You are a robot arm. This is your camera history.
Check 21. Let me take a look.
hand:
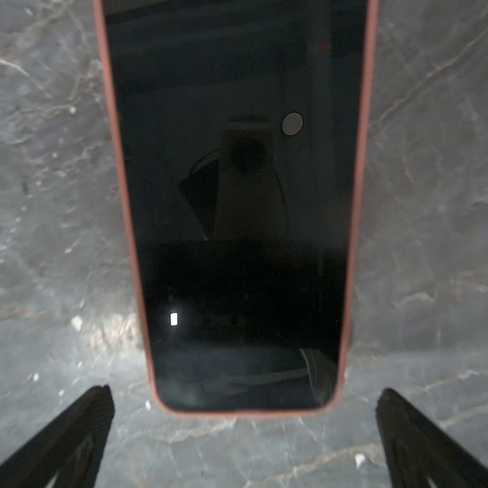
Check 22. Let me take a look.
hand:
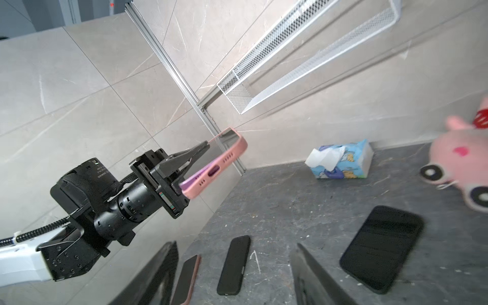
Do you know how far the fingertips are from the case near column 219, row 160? 2.6 inches
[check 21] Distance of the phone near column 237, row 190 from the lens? 3.7 inches
